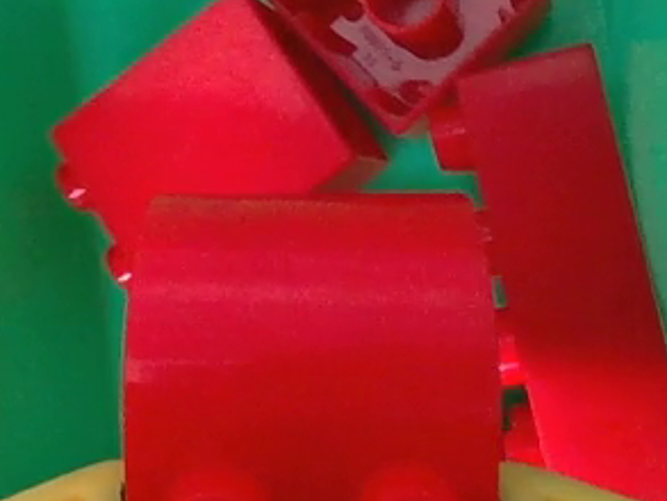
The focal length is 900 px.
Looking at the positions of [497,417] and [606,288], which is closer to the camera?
[497,417]

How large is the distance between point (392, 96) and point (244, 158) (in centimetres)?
2.4

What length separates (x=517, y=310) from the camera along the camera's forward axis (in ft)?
0.401

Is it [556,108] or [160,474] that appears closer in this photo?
[160,474]

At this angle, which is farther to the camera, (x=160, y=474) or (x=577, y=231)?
(x=577, y=231)

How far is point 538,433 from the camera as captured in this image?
0.406ft

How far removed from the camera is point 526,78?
0.394 feet

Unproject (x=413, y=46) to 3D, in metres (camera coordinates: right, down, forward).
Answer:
(0.012, -0.030, 0.130)

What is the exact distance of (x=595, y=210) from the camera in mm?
119

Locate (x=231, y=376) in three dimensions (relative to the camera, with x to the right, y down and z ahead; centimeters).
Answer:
(-0.8, 1.0, 7.5)

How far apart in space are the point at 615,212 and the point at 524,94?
2.0 centimetres

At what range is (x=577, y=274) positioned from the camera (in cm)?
12.0

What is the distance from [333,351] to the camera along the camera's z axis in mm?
75

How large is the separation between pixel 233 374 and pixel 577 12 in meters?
0.094

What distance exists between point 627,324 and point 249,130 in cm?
5.8

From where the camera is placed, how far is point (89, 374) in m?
0.157

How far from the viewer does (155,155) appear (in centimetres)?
13.2

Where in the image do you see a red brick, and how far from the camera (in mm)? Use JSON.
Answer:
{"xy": [306, 392], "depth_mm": 75}
